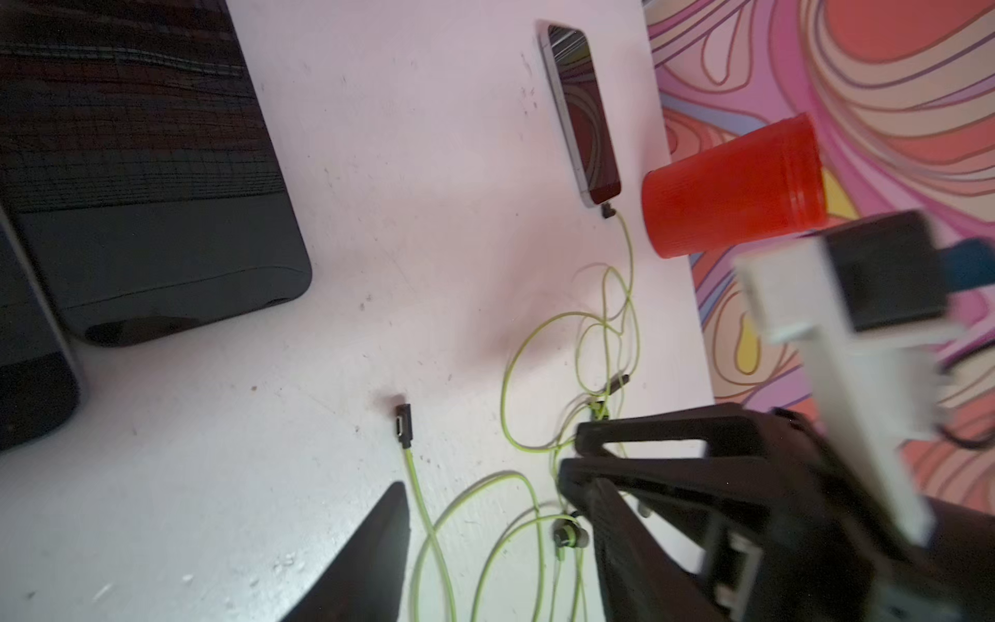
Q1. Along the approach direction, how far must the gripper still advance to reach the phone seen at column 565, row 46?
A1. Roughly 12.2 in.

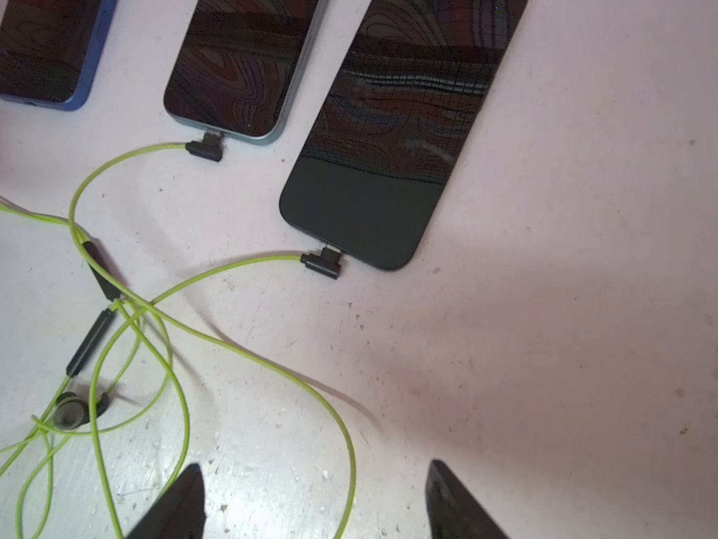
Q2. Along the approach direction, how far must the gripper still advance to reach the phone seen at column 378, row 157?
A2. Roughly 4.6 in.

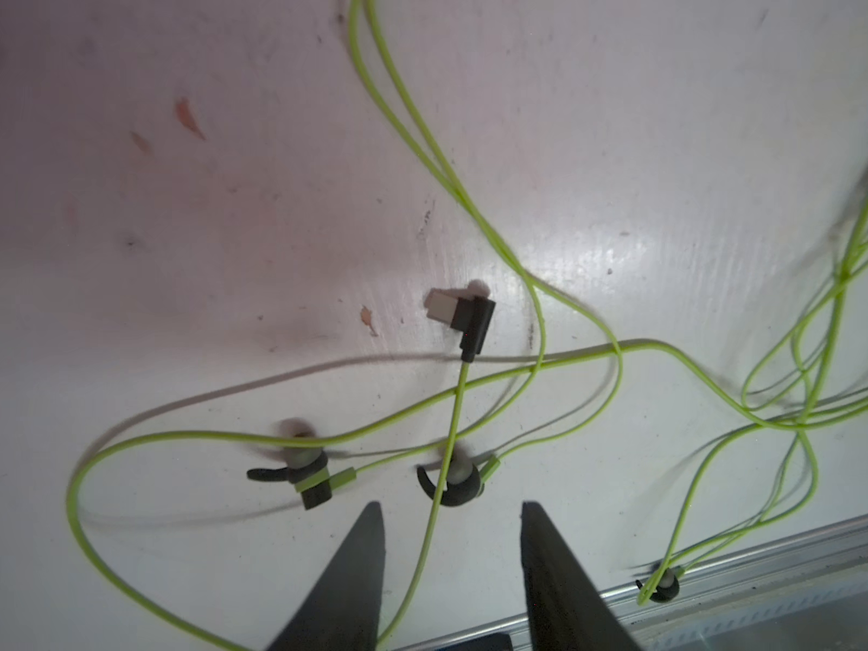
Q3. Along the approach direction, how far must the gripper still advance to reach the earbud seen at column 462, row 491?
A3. Roughly 1.6 in.

